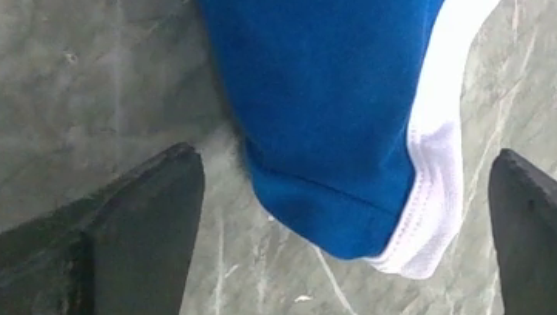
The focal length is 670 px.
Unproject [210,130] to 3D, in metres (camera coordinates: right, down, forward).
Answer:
(-0.017, -0.007, 0.174)

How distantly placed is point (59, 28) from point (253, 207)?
0.073 metres

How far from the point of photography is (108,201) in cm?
11.1

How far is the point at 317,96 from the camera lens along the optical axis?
0.532 feet

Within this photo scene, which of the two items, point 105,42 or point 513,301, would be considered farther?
point 105,42

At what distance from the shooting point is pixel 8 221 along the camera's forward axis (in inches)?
5.96

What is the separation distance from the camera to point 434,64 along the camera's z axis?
0.191m

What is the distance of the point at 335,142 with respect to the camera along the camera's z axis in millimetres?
164

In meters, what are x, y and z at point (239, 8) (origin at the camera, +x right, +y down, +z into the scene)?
(-0.009, -0.035, 0.156)

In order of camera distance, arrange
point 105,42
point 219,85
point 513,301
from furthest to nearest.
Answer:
point 219,85 → point 105,42 → point 513,301

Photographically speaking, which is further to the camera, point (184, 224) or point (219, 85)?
point (219, 85)

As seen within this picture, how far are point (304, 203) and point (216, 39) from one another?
0.045 m

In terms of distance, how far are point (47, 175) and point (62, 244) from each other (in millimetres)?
62

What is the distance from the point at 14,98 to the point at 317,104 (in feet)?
0.216

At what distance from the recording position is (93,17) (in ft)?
0.484

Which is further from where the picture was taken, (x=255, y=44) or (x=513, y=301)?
(x=255, y=44)

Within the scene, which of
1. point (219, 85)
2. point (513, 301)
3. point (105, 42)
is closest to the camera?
point (513, 301)

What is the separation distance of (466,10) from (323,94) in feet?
0.223

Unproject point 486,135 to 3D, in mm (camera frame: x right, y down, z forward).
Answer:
(80, -8, 249)

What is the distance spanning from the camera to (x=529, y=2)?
242 millimetres

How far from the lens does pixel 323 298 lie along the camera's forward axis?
218 millimetres

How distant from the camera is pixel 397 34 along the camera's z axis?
157 millimetres

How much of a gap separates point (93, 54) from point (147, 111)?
0.063ft
